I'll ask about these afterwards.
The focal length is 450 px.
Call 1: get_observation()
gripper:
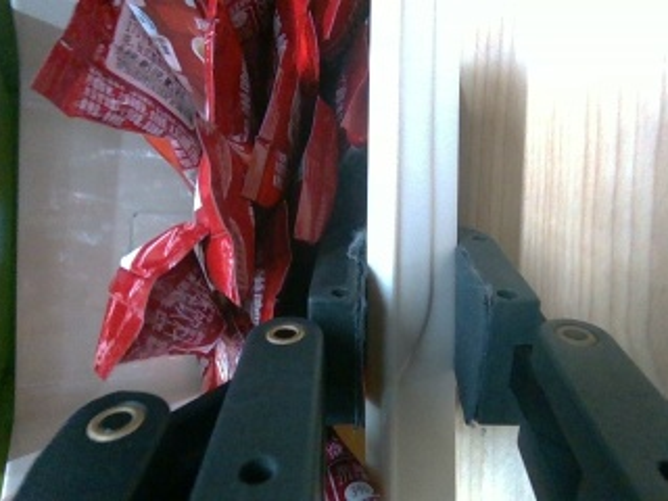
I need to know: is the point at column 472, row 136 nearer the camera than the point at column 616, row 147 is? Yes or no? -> No
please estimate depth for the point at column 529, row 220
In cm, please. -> Roughly 12.4 cm
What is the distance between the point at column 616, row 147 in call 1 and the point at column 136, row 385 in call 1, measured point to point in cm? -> Roughly 17.5 cm
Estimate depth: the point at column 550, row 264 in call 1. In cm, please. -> Roughly 11.8 cm
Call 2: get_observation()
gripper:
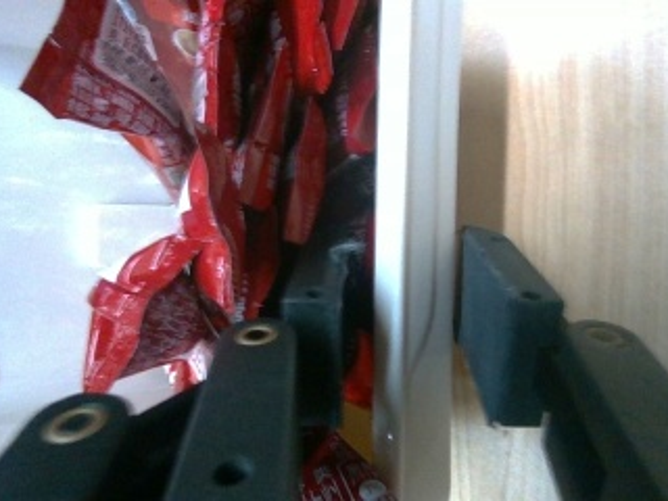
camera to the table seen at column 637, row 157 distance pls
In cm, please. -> Roughly 9.9 cm
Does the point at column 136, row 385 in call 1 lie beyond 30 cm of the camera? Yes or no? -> No
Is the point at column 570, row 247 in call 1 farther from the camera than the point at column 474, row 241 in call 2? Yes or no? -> Yes
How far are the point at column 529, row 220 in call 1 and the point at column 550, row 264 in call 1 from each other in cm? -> Roughly 1.4 cm
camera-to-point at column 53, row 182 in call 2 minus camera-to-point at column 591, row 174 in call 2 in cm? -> Roughly 7.3 cm
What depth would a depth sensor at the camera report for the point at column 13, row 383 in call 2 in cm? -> Roughly 17.3 cm
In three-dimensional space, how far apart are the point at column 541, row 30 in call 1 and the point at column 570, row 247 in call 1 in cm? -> Roughly 6.0 cm
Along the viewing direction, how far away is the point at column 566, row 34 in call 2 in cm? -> Roughly 11.0 cm
